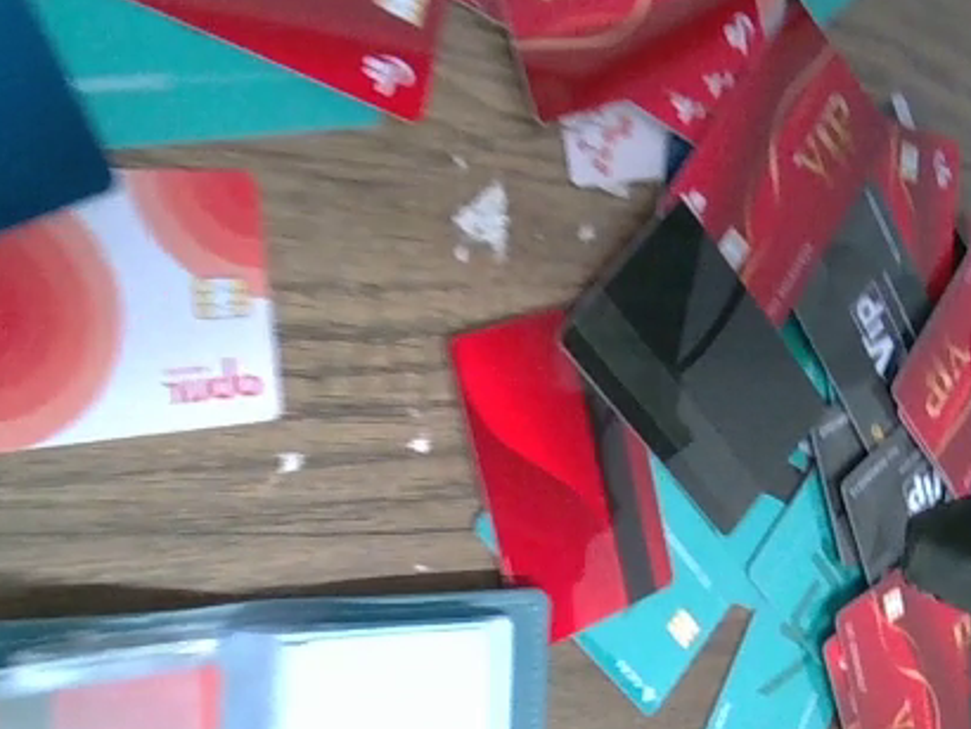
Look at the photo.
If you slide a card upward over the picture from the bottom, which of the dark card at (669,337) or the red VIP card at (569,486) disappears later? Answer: the dark card
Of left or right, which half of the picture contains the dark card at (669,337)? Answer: right
